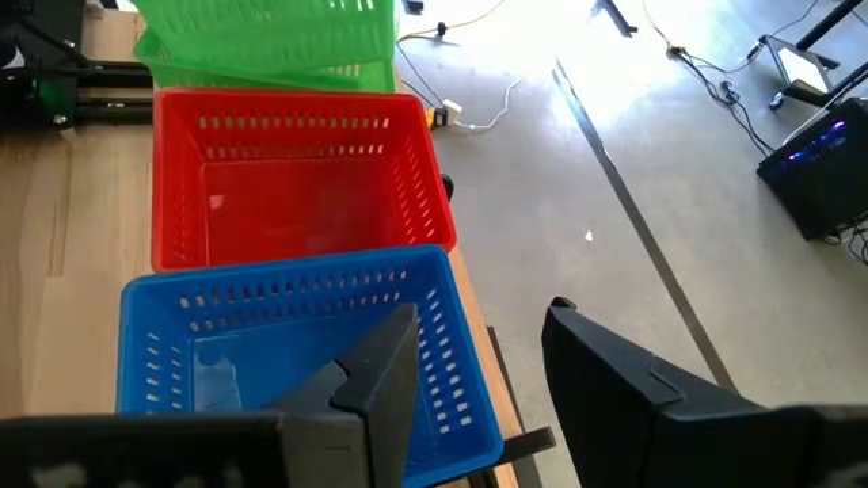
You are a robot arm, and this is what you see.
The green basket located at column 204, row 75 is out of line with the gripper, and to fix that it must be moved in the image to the right.
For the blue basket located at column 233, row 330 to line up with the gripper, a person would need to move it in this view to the right.
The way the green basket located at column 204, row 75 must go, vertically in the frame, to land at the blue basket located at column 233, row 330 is down.
